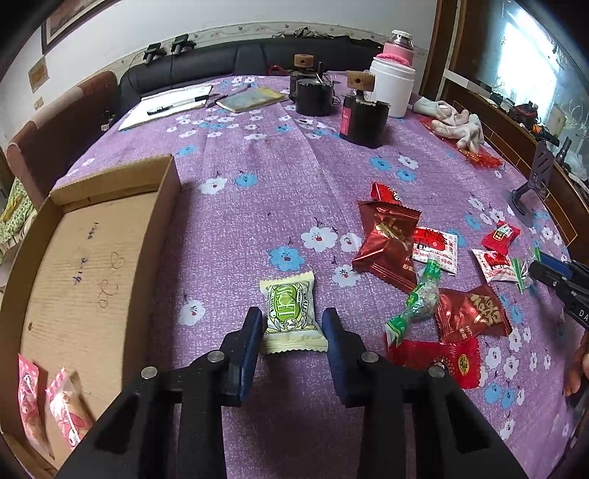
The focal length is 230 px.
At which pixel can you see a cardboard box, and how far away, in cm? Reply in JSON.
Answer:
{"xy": [162, 206], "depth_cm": 15.0}

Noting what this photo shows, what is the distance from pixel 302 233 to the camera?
17.0 cm

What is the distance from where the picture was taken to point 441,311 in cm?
12.7

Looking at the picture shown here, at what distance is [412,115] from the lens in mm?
350

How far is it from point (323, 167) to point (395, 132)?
15.7 cm

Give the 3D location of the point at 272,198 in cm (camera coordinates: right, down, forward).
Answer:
(-1.6, -4.8, 19.0)

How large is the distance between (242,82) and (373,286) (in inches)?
20.70

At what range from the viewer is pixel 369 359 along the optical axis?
7.6 cm

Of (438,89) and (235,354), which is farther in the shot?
(438,89)

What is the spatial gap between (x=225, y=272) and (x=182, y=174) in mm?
132

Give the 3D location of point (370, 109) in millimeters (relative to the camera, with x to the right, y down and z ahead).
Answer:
(91, -165, 207)

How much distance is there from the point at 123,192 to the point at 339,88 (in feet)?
1.249

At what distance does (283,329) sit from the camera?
0.122m

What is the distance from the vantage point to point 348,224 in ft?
0.581

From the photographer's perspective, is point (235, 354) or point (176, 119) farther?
point (176, 119)

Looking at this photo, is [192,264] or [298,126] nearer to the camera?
[192,264]

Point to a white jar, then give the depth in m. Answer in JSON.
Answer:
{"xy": [392, 88], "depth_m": 0.283}

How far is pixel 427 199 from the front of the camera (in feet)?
0.662

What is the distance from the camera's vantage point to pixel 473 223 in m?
0.189

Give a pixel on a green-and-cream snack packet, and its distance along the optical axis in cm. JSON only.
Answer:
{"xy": [291, 313], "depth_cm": 12.5}
